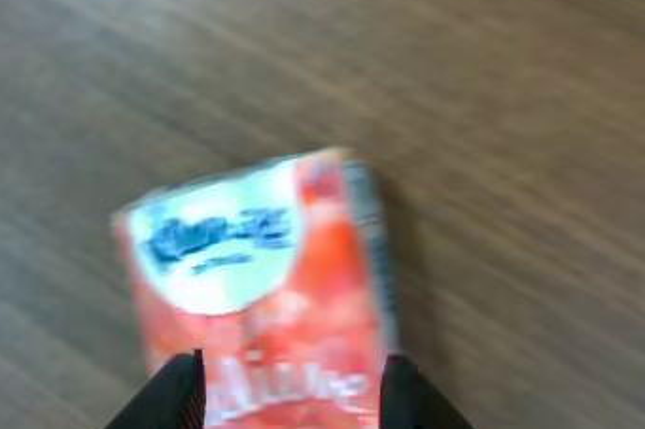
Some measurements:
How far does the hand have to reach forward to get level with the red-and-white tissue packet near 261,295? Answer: 2.4 cm.
